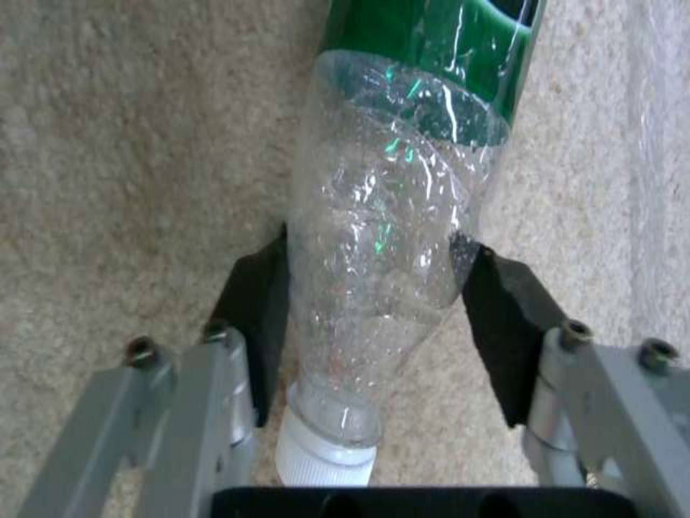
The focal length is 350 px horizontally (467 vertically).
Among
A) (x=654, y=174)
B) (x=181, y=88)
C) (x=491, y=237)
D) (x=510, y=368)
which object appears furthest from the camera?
(x=654, y=174)

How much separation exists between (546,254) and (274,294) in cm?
13.5

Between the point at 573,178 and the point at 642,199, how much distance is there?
0.06 meters

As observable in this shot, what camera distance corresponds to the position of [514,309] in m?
0.10

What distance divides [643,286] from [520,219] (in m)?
0.11

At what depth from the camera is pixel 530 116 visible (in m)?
0.15

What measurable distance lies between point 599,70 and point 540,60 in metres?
0.04

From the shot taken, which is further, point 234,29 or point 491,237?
point 491,237

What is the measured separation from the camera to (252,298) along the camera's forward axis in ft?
0.31

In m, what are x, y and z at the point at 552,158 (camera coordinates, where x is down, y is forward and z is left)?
(-0.036, 0.161, -0.094)

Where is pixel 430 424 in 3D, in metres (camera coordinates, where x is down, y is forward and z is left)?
(0.055, 0.158, -0.038)

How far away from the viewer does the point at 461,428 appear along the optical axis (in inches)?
6.31

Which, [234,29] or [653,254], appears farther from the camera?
[653,254]

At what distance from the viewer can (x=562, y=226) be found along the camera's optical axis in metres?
0.17

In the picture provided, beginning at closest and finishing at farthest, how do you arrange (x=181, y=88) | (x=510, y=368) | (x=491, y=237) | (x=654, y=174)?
(x=510, y=368) < (x=181, y=88) < (x=491, y=237) < (x=654, y=174)

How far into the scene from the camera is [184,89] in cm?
11.9

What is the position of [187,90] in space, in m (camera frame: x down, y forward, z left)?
(-0.044, 0.119, 0.055)

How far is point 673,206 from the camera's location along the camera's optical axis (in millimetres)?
210

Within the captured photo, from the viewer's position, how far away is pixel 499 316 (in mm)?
103

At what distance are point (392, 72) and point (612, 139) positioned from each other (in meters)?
0.15

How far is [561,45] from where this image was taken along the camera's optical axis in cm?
15.4

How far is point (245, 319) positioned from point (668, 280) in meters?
0.26

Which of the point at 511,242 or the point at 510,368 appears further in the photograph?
the point at 511,242
